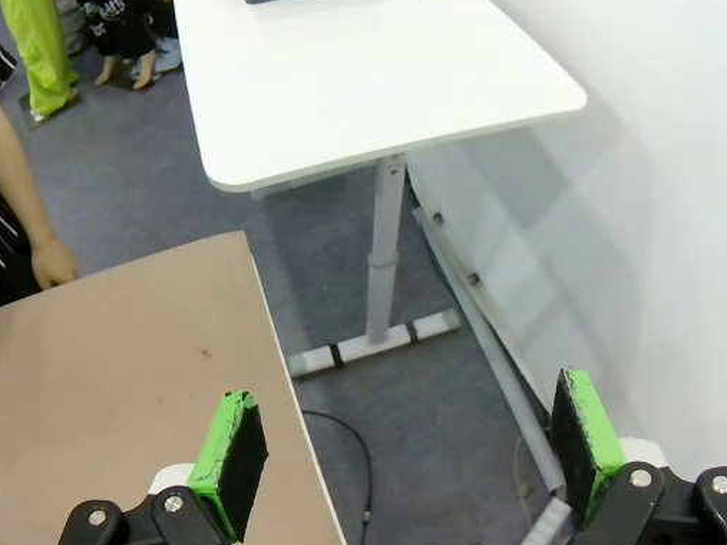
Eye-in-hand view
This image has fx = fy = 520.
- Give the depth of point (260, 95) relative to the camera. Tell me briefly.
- Around 0.75 m.
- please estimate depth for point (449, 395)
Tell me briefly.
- I'd estimate 1.42 m.
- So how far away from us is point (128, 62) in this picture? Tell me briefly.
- Maybe 2.41 m.
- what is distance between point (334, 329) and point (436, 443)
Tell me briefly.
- I'd say 0.45 m.
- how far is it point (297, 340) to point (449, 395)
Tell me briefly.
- Close to 0.47 m.
